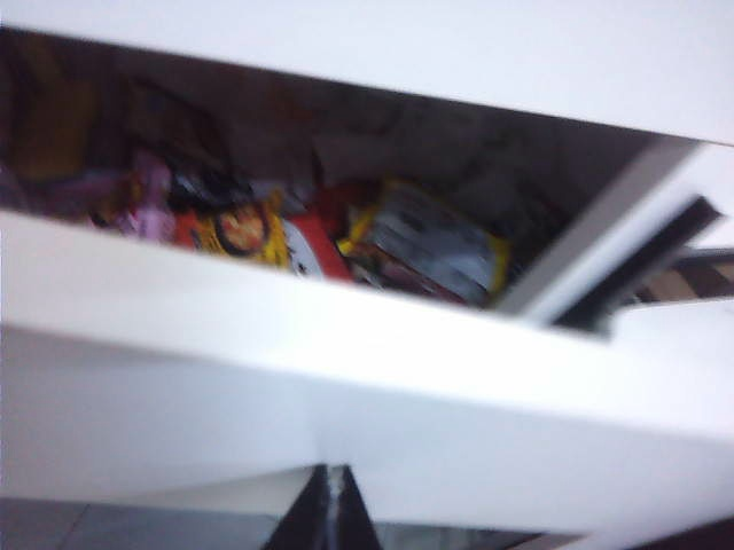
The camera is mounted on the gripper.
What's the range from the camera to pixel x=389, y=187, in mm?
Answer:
About 599 mm
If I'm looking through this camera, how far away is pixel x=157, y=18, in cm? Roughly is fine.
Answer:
About 9 cm
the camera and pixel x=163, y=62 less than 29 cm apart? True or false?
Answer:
False
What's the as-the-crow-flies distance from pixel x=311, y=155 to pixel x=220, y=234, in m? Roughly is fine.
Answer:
About 0.22 m
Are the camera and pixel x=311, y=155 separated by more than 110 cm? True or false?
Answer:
False
